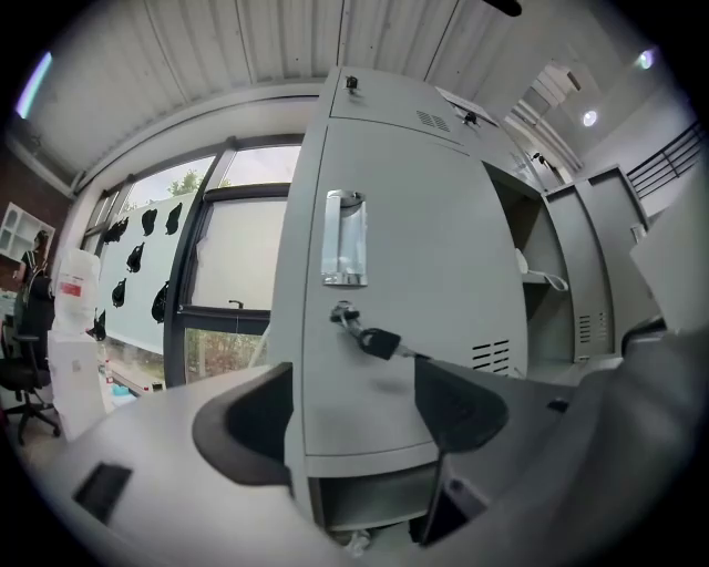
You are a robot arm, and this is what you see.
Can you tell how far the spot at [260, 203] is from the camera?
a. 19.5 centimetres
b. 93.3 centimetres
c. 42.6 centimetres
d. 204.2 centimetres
b
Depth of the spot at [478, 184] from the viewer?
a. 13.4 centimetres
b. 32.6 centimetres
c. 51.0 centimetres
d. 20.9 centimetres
d
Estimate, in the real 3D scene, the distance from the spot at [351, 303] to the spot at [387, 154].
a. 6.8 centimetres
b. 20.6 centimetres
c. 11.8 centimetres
b
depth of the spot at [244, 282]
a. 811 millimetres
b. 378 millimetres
a
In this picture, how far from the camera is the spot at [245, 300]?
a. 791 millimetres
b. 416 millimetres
a
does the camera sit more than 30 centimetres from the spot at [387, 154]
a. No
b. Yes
a
